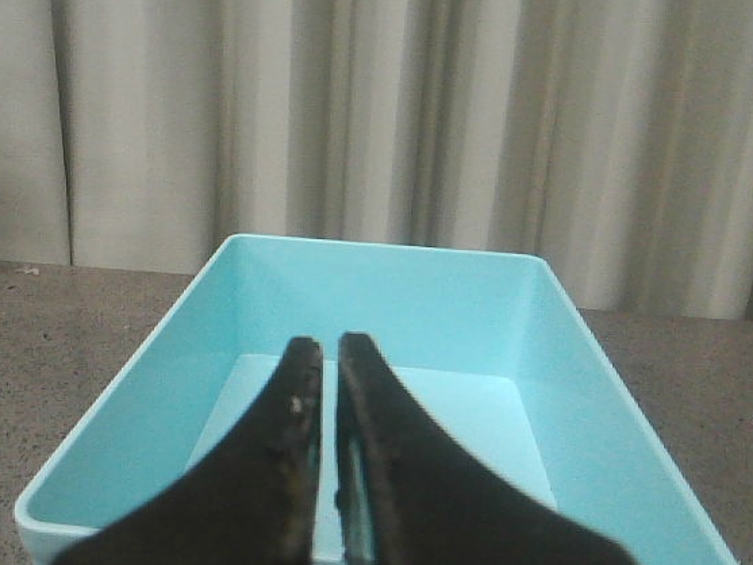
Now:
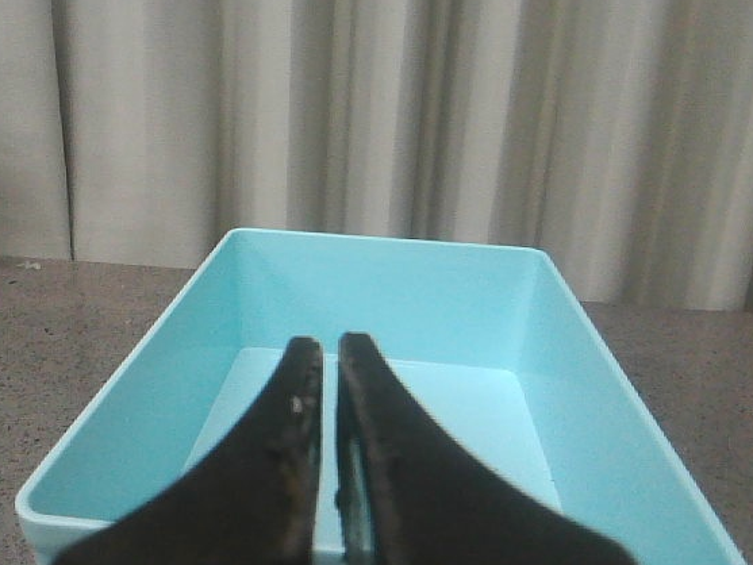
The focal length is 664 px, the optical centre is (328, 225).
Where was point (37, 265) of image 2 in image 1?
[36, 270]
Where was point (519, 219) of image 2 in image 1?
[519, 226]
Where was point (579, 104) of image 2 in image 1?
[577, 112]
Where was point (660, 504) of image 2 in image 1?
[658, 512]
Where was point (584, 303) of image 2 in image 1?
[583, 310]
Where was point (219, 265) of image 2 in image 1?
[218, 271]
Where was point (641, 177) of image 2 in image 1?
[639, 185]
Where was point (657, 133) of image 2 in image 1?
[656, 140]
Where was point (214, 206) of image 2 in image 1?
[213, 211]
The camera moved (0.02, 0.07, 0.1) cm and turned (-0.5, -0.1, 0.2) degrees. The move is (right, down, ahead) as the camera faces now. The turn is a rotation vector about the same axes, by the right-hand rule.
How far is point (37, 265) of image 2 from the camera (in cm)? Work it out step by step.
In image 1: (36, 270)
Lens distortion: small
Without the rotation = (36, 270) rotated by (0.5, 0.1, -0.2) degrees = (38, 265)
Disparity in x = 38 - 37 = 1 px, too small to triangulate
Depth by eye ~ 71.4 cm
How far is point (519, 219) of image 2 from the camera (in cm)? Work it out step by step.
In image 1: (519, 226)
Lens distortion: small
Without the rotation = (519, 226) rotated by (0.5, 0.1, -0.2) degrees = (520, 220)
Disparity in x = 520 - 519 = 1 px, too small to triangulate
Depth by eye ~ 71.3 cm
